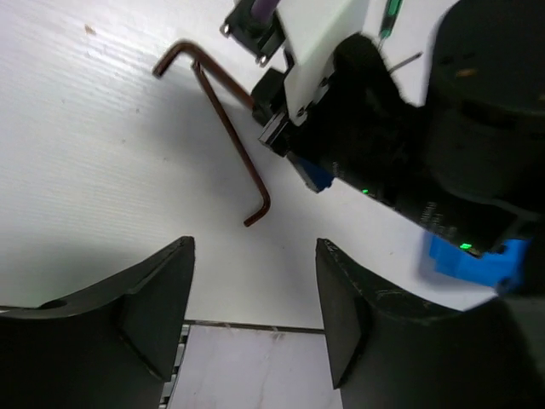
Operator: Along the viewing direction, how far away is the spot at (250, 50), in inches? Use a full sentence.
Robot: The spot at (250, 50) has a depth from the camera of 6.0 in.
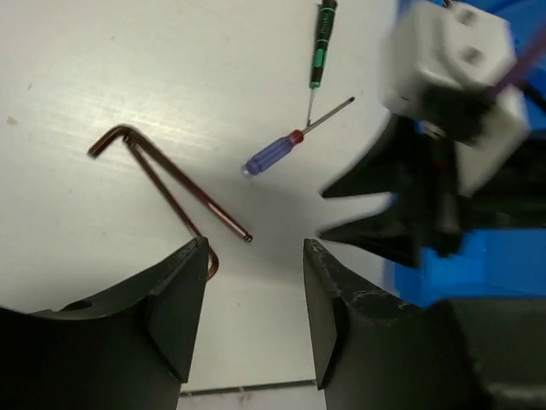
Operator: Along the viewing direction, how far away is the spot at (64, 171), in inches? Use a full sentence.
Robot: The spot at (64, 171) has a depth from the camera of 10.2 in.
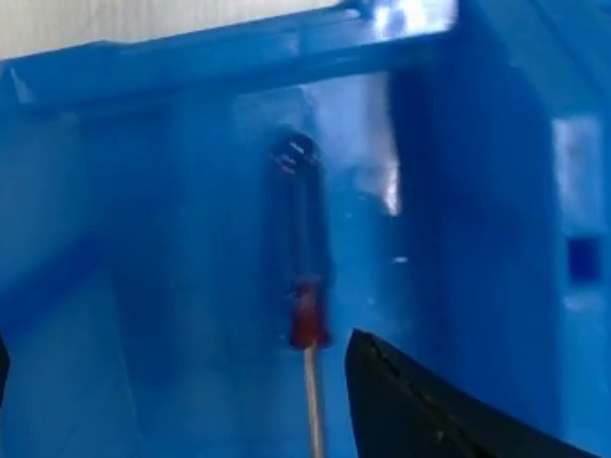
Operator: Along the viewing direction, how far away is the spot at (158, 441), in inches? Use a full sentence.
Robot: The spot at (158, 441) has a depth from the camera of 10.9 in.
